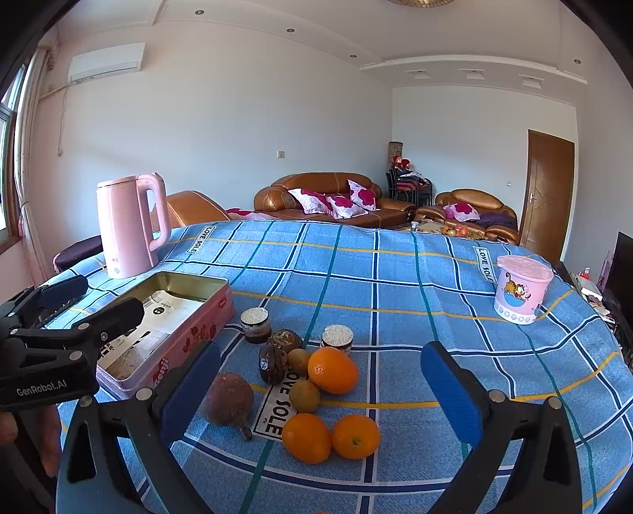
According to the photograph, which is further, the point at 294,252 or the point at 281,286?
the point at 294,252

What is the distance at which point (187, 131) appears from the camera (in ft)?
6.062

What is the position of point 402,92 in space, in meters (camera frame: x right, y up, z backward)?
(1.584, 3.446, -3.519)

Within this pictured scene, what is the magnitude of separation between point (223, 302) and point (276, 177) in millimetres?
2768

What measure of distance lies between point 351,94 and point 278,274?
3.919 m

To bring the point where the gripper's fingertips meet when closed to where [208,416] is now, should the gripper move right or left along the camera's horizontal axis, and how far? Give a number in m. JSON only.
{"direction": "left", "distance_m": 0.086}

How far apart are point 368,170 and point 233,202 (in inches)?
94.74

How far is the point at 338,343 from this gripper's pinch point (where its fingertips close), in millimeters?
110

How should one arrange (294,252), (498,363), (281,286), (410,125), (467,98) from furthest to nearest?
1. (410,125)
2. (467,98)
3. (294,252)
4. (281,286)
5. (498,363)

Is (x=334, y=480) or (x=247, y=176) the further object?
(x=247, y=176)

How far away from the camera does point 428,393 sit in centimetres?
19.0

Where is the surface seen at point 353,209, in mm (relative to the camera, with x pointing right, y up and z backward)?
(385, 709, -2677)

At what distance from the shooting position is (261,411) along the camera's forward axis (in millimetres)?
182

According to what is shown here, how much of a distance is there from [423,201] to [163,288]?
4.127m

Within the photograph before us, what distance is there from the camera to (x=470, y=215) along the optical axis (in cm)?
278.1

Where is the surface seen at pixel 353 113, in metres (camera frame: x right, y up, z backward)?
(0.530, 2.512, -3.217)

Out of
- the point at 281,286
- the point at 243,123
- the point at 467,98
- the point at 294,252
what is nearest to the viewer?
the point at 281,286

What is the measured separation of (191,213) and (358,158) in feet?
10.306

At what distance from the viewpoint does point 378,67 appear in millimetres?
2830

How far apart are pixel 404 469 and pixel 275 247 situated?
1.414 feet

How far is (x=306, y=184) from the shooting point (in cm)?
276.6

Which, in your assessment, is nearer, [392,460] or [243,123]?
[392,460]

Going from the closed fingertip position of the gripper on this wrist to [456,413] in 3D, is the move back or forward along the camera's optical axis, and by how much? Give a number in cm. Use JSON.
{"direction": "back", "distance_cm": 6.3}

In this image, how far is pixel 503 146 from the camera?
2658 millimetres

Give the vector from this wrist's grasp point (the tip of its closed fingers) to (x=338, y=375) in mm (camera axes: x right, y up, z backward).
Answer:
(15, -49, -59)

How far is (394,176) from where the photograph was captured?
3.780 metres

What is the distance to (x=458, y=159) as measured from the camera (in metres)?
3.298
